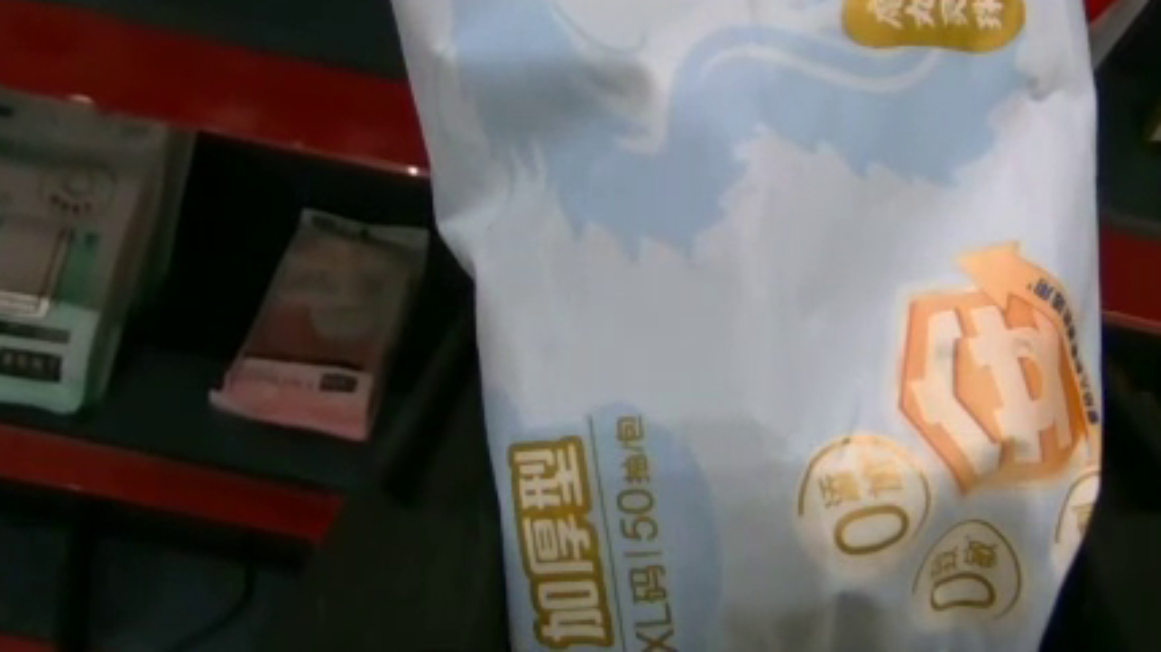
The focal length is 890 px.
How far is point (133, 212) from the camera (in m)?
0.72
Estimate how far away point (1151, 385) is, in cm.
80.1
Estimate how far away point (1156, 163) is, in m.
0.42
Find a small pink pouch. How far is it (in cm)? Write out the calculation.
Pixel: (328, 315)
Endpoints: (263, 300), (396, 344)
Span in pixels = √((396 - 263)² + (344 - 300)²) = 140 px
Physical span ≈ 12.1 cm
Distance from the camera = focal length · physical span / span in pixels = 890 · 12.1 / 140 = 76.9 cm
